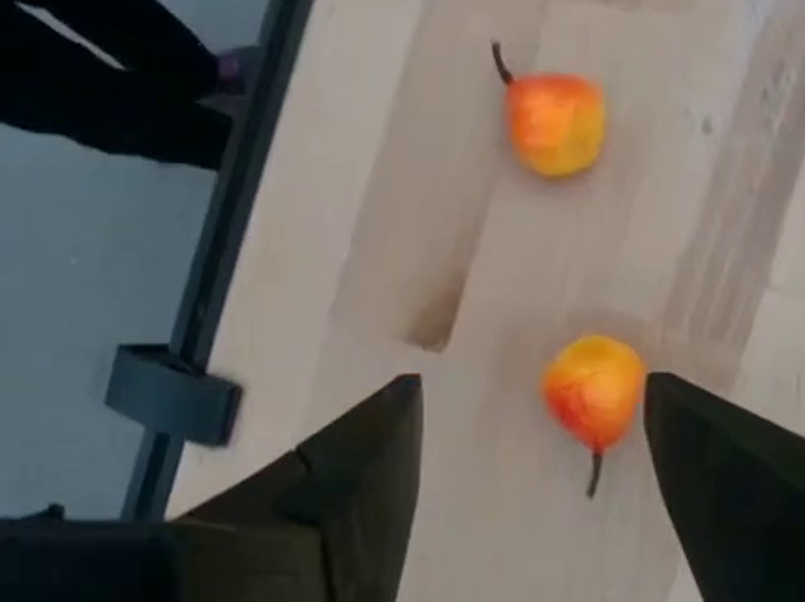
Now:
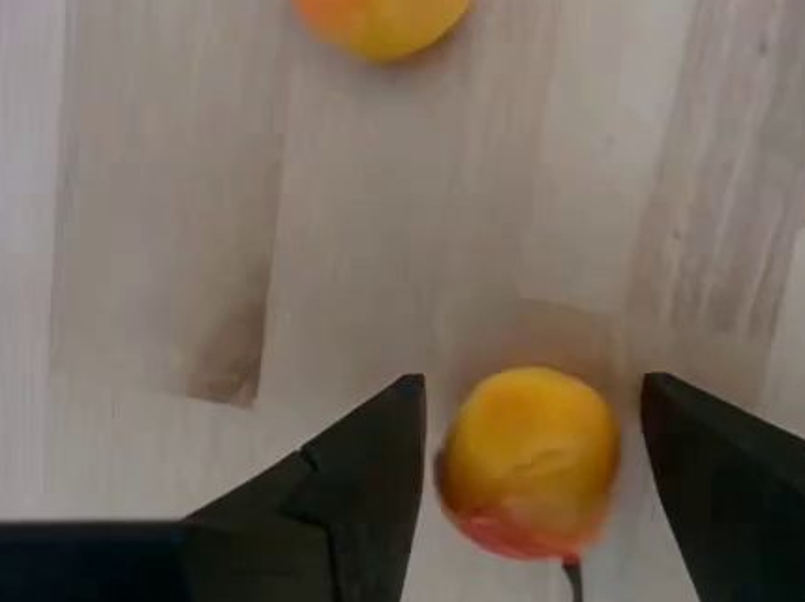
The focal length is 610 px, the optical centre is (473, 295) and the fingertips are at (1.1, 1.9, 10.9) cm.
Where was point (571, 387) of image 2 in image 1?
[624, 347]
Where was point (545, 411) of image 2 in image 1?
[612, 353]
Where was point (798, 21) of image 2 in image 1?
[770, 180]
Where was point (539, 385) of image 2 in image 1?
[610, 343]
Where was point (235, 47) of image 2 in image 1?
[470, 161]
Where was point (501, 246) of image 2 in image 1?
[597, 279]
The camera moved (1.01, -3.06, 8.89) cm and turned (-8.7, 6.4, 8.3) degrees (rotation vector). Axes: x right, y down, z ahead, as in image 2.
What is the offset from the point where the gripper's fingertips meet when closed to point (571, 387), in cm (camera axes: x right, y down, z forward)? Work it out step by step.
Match in image 1: (624, 347)
Lens distortion: small
With the camera's turn undone = (624, 347) rotated by (8.7, -6.4, -8.3) degrees = (553, 237)
Parallax in y = 237 - 387 = -150 px
Pixels from centre = 237 - 295 = -58 px
Depth = (focal length * move down - pixels from centre * move ahead) / parallax = (610 * (-3.06) - (-58) * 8.89) / (-150) = (-1866.6 - (-515.62)) / (-150) = -1350.98 / (-150) = 9.0 cm
Right of the camera = (x - centre x) * depth / focal length = (571 - 473) * 9.0 / 610 = 1.4 cm
Down from the camera = (y - centre y) * depth / focal length = (387 - 295) * 9.0 / 610 = 1.4 cm
From the fingertips = (right, down, depth) - fingertips = (1.4, 1.4, 9.0) - (1.1, 1.9, 10.9) = (0.3, -0.5, -1.9) cm
Between the fingers? maybe
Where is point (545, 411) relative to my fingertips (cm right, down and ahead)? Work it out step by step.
Match in image 1: (612, 353)
Lens distortion: small
With the camera's turn undone = (612, 353) rotated by (8.7, -6.4, -8.3) degrees = (542, 245)
Parallax in y = 245 - 411 = -166 px
Pixels from centre = 245 - 295 = -50 px
Depth = (focal length * move down - pixels from centre * move ahead) / parallax = (610 * (-3.06) - (-50) * 8.89) / (-166) = (-1866.6 - (-444.5)) / (-166) = -1422.1 / (-166) = 8.6 cm
Right of the camera = (x - centre x) * depth / focal length = (545 - 473) * 8.6 / 610 = 1.0 cm
Down from the camera = (y - centre y) * depth / focal length = (411 - 295) * 8.6 / 610 = 1.6 cm
From the fingertips = (right, down, depth) - fingertips = (1.0, 1.6, 8.6) - (1.1, 1.9, 10.9) = (-0.1, -0.3, -2.3) cm
Between the fingers? maybe
